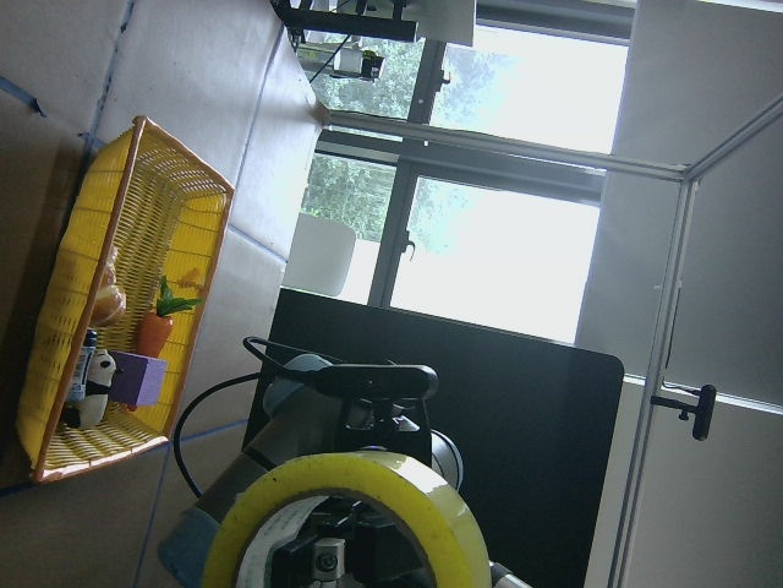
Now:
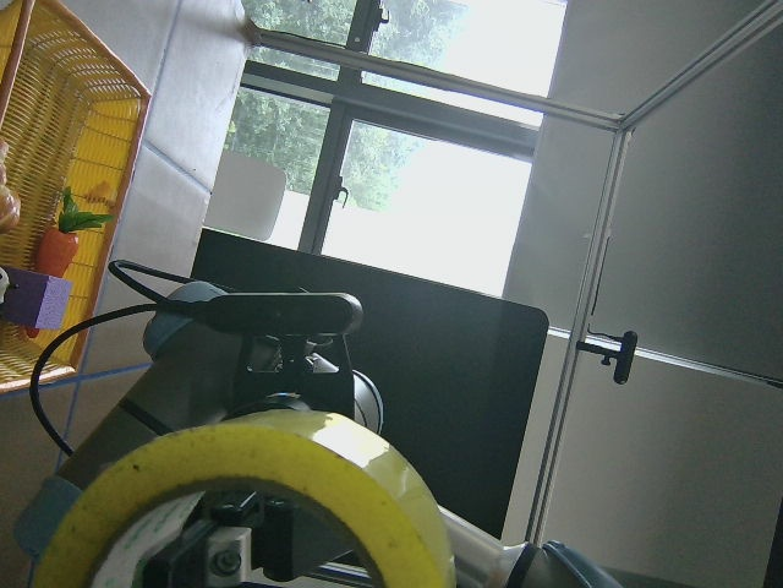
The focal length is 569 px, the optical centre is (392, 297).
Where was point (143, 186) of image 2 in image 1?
[227, 265]
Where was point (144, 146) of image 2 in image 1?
[229, 229]
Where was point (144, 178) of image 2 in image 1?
[229, 257]
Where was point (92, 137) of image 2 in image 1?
[185, 230]
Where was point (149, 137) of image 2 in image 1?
[233, 221]
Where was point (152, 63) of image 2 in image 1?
[235, 156]
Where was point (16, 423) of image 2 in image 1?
[118, 489]
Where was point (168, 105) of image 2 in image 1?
[248, 191]
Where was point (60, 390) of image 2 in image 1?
[154, 457]
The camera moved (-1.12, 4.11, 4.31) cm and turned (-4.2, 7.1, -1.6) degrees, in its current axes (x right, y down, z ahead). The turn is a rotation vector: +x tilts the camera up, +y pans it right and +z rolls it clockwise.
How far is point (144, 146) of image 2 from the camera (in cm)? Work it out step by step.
Match in image 1: (229, 229)
Lens distortion: small
Without the rotation = (229, 229) rotated by (4.2, -7.1, 1.6) degrees = (150, 176)
Shift in y = 176 - 146 = 30 px
Pixels from centre = 176 - 297 = -121 px
Depth = (focal length * move down - pixels from centre * move ahead) / shift = (569 * 4.11 - (-121) * 4.31) / 30 = (2338.59 - (-521.51)) / 30 = 2860.1 / 30 = 95.3 cm
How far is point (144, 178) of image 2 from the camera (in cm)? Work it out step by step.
Match in image 1: (229, 257)
Lens distortion: small
Without the rotation = (229, 257) rotated by (4.2, -7.1, 1.6) degrees = (150, 206)
Shift in y = 206 - 178 = 28 px
Pixels from centre = 206 - 297 = -91 px
Depth = (focal length * move down - pixels from centre * move ahead) / shift = (569 * 4.11 - (-91) * 4.31) / 28 = (2338.59 - (-392.21)) / 28 = 2730.8 / 28 = 97.5 cm
